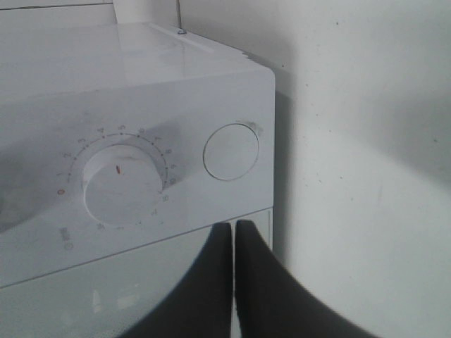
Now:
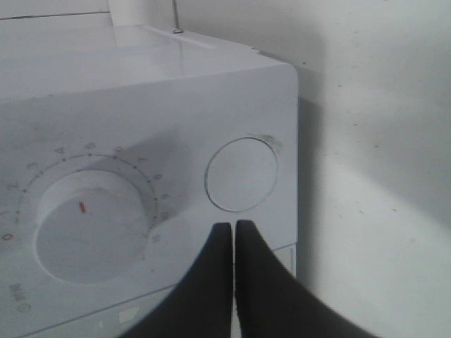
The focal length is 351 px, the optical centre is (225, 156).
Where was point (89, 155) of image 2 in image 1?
[121, 134]
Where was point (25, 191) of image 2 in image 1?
[75, 158]
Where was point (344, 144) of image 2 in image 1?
[310, 130]
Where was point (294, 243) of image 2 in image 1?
[271, 207]
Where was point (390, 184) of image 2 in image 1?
[338, 159]
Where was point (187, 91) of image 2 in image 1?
[191, 88]
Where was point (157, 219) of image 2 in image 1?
[167, 183]
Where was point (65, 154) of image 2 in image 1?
[104, 133]
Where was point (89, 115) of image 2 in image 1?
[121, 105]
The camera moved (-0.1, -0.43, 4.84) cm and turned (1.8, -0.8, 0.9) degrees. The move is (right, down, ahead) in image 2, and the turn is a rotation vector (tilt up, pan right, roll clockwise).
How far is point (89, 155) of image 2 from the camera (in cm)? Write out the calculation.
Match in image 1: (121, 134)
Lens distortion: small
Without the rotation = (121, 134) rotated by (-1.8, 0.8, -0.9) degrees = (126, 147)
Parallax in x = 126 − 89 = 37 px
Pixels from centre = 126 − 225 = -99 px
Depth = (focal length × move right − pixels from centre × move ahead) ÷ parallax = (351 × (-0.1) − (-99) × 4.84) ÷ 37 = (-35.1 − (-479.16)) ÷ 37 = 444.06 ÷ 37 = 12.0 cm
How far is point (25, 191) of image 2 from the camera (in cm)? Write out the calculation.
Match in image 1: (75, 158)
Lens distortion: small
Without the rotation = (75, 158) rotated by (-1.8, 0.8, -0.9) degrees = (81, 171)
Parallax in x = 81 − 25 = 56 px
Pixels from centre = 81 − 225 = -144 px
Depth = (focal length × move right − pixels from centre × move ahead) ÷ parallax = (351 × (-0.1) − (-144) × 4.84) ÷ 56 = (-35.1 − (-696.96)) ÷ 56 = 661.86 ÷ 56 = 11.8 cm
